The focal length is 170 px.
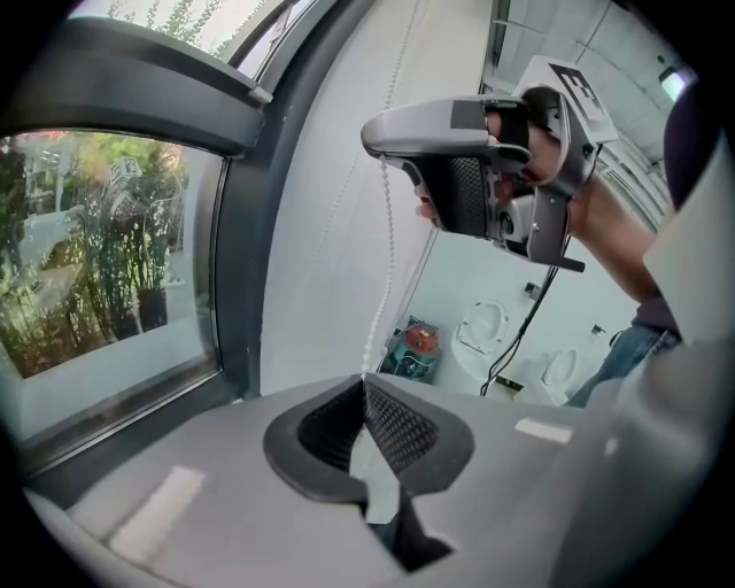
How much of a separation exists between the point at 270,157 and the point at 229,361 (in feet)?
1.54

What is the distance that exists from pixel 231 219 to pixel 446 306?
5.057 feet

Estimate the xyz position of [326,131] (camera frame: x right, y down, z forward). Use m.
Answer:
(-0.051, -0.227, 0.192)

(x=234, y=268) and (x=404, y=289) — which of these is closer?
(x=404, y=289)

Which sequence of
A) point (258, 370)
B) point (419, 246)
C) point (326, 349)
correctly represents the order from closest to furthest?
point (419, 246)
point (326, 349)
point (258, 370)

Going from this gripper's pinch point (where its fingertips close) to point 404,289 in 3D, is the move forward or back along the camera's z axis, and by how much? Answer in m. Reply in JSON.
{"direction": "forward", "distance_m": 0.089}

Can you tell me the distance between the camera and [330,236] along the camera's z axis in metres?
0.23

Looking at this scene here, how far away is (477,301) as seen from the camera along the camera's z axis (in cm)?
132.9

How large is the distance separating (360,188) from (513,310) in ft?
5.61

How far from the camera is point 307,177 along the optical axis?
21.9 cm

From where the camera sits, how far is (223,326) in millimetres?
337

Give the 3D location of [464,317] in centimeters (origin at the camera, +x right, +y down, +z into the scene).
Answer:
(86.9, 22.4, 135.4)

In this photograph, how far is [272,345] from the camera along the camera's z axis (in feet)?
1.08

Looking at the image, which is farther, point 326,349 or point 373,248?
point 326,349

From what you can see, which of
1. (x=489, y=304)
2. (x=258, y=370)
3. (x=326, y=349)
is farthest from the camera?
(x=489, y=304)

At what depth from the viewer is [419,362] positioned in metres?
1.30

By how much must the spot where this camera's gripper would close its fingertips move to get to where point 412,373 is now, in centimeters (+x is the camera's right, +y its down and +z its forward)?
(41.0, 63.8, 123.3)

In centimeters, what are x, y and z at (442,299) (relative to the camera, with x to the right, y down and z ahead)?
(69.4, 6.8, 143.0)

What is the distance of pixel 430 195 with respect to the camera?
12.0cm

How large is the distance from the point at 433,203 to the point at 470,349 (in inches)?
60.91

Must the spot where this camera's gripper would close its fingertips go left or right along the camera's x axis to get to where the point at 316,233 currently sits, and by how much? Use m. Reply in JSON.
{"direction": "left", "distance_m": 0.073}

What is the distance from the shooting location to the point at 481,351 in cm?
125.7

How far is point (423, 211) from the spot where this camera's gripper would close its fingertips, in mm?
136

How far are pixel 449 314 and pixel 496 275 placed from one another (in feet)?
1.75

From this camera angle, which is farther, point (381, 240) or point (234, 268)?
point (234, 268)

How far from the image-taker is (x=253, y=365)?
353 mm

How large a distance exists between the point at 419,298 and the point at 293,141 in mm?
1458
